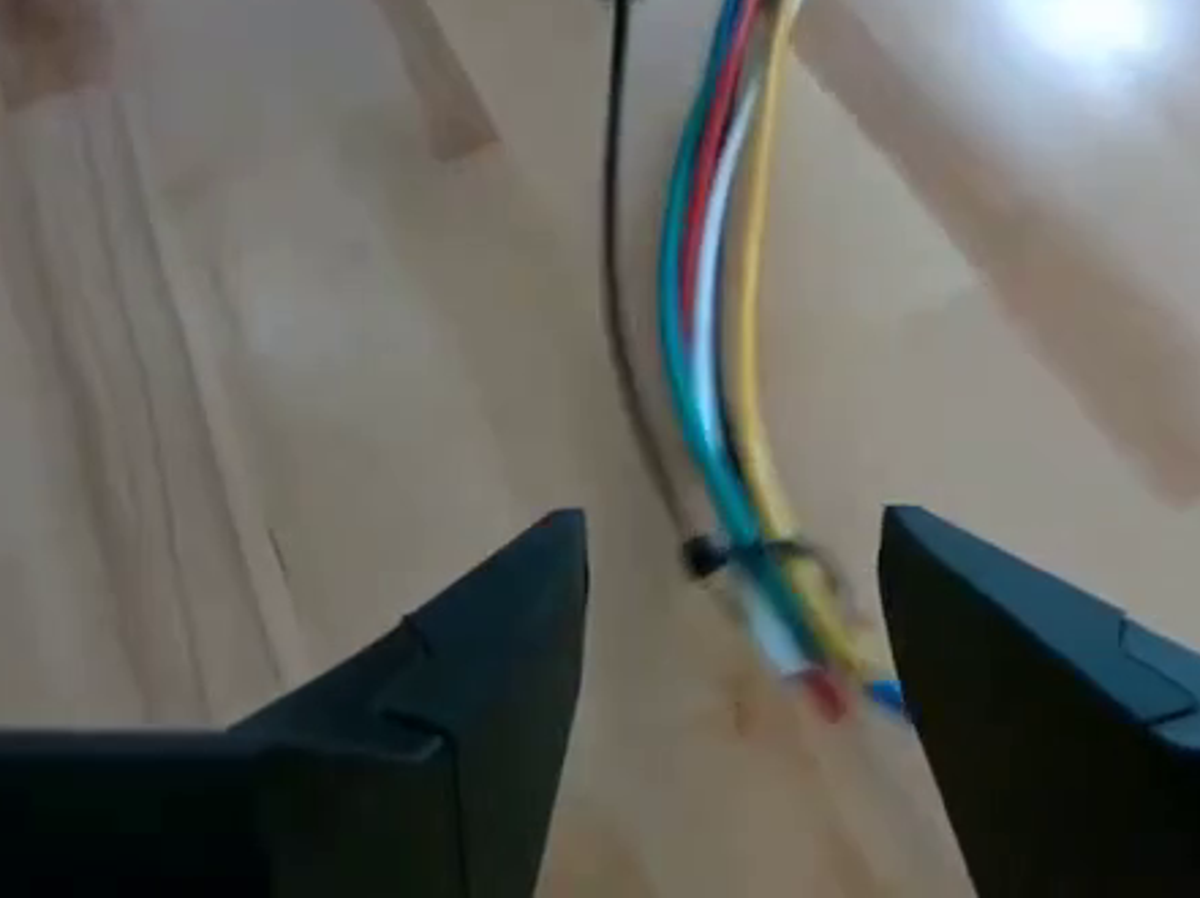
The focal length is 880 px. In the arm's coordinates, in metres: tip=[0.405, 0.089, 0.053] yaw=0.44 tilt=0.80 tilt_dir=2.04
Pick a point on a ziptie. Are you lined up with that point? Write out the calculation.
Ziptie: at (733, 564)
Where the gripper would land if lowered straight down: (749, 659)
Offset right in the image ≈ -0.003 m
Offset up in the image ≈ 0.020 m
Image right, in the arm's axes = (cos(yaw), sin(yaw)) = (cos(0.44), sin(0.44)) = (0.905, 0.426)
Image up, in the arm's axes = (-sin(yaw), cos(yaw)) = (-0.426, 0.905)
Move = offset right × image right + offset up × image up = -0.003 × (0.905, 0.426) + 0.020 × (-0.426, 0.905) = (-0.011, 0.017) m
Goal = tip + move = (0.405, 0.089) + (-0.011, 0.017) = (0.394, 0.106) m
Distance to move = √((-0.011)² + 0.017²) = 0.02025 m
Lined up (within 0.02 m)? 0.02025 ≥ 0.02, so no
